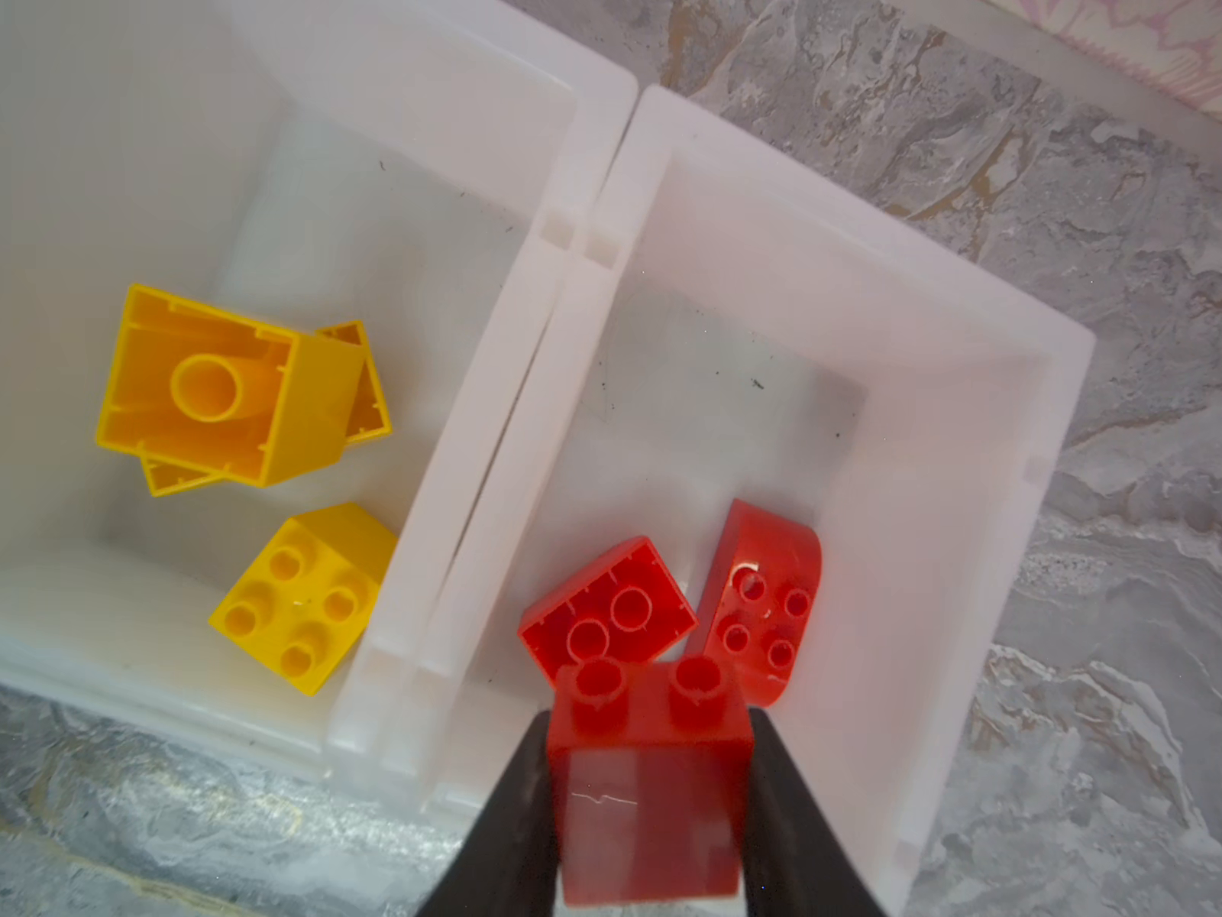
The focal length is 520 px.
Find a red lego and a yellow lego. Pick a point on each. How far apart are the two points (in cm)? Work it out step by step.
Red lego: at (649, 743), depth ~ 7.6 cm
Yellow lego: at (292, 613), depth ~ 13.2 cm
Gap in the image plane ~ 9.2 cm
Depth gap = 13.2 - 7.6 = 5.6 cm
Total distance = sqrt(gap in the image plane**2 + depth gap**2) = sqrt(9.2**2 + 5.6**2) = 10.8 cm
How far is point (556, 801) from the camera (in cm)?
7.8
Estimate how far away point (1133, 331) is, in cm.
21.8
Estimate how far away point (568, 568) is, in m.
0.180
